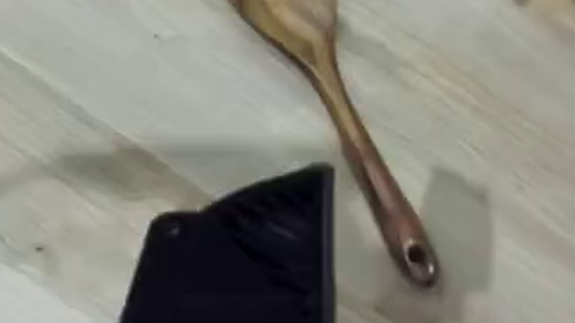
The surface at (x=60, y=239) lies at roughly 14.5 in from the camera.
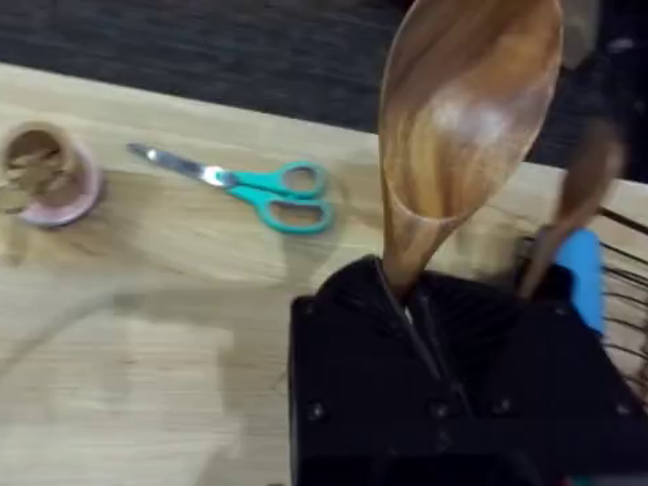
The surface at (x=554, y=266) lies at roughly 16.7 in from the camera.
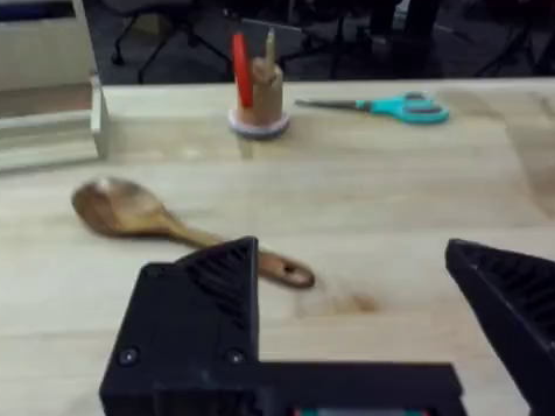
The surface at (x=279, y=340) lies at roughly 13.6 in from the camera.
